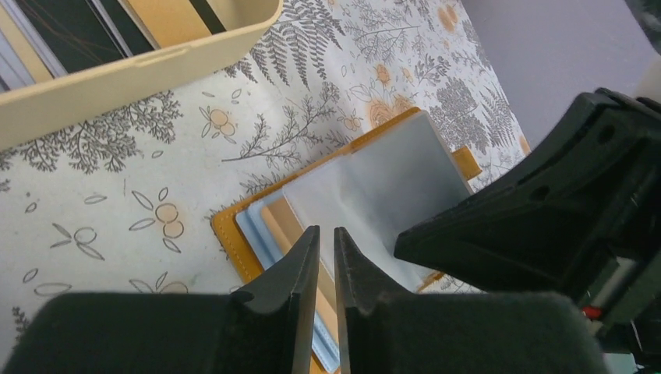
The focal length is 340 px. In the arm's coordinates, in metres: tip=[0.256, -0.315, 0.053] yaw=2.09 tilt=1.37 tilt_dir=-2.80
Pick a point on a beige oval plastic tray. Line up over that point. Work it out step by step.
Beige oval plastic tray: pixel (49, 105)
Spot straight below the gripper: (272, 252)
Gap right in the image: about -0.105 m
Gap up in the image: about 0.022 m
Image right, in the arm's axes = (cos(yaw), sin(yaw)) = (cos(2.09), sin(2.09)) = (-0.496, 0.868)
Image up, in the arm's axes = (-sin(yaw), cos(yaw)) = (-0.868, -0.496)
Move = gap right * image right + gap up * image up = -0.105 * (-0.496, 0.868) + 0.022 * (-0.868, -0.496) = (0.033, -0.102) m
New position = tip + move = (0.256, -0.315) + (0.033, -0.102) = (0.289, -0.417) m
Distance to move = sqrt(0.033^2 + (-0.102)^2) = 0.107 m
Already lined up (within 0.02 m)? 0.107 >= 0.02, so no
